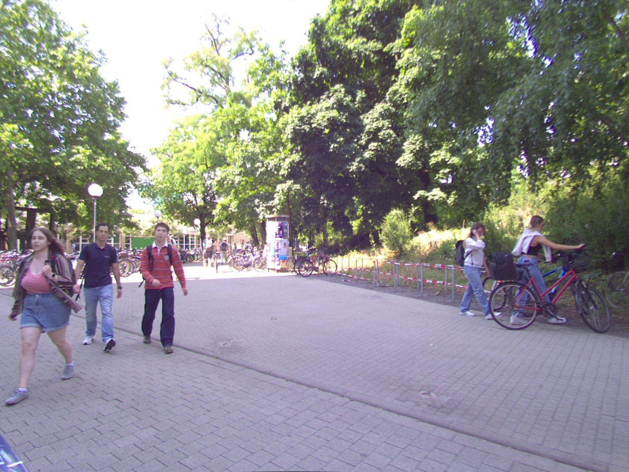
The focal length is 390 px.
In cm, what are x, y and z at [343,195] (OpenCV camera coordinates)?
(149, -202, 2029)

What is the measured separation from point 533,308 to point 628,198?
196 inches

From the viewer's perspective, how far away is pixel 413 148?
1660 cm

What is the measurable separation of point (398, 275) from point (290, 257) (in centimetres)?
742

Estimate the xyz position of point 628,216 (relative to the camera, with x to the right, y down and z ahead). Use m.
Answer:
(6.90, -0.42, 9.02)

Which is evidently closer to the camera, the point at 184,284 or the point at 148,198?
the point at 184,284

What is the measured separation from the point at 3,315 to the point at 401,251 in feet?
40.6

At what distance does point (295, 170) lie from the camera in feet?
63.5

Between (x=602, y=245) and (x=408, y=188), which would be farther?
(x=408, y=188)

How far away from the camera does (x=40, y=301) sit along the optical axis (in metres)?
9.76

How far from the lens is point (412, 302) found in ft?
29.2

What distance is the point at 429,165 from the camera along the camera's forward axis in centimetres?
1757

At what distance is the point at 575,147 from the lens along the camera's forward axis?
701cm

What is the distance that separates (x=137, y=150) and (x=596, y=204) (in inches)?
940

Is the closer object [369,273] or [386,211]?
[369,273]

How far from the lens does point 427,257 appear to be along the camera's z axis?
44.6 feet

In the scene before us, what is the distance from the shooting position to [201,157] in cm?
2925

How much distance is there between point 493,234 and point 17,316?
1192cm

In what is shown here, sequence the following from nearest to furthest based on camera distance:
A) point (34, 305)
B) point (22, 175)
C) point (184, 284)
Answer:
point (184, 284)
point (34, 305)
point (22, 175)

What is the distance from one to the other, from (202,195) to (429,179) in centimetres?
3325

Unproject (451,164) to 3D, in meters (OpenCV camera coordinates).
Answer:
(5.34, -2.72, 15.65)

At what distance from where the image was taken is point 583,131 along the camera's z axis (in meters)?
6.31

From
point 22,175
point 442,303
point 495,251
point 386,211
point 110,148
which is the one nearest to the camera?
point 495,251
